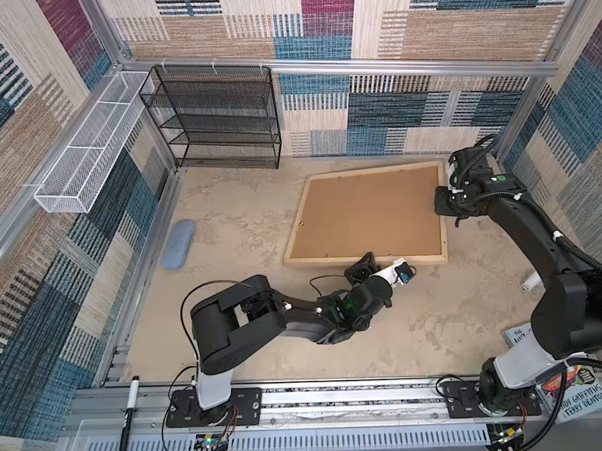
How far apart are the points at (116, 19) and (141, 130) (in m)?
0.33
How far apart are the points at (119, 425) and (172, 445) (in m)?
0.12
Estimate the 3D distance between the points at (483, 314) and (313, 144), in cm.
75.6
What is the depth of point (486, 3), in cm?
86.4
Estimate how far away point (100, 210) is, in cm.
86.5
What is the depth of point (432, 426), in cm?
73.2
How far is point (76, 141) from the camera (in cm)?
74.0
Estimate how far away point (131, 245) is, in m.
1.01
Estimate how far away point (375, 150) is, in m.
1.27
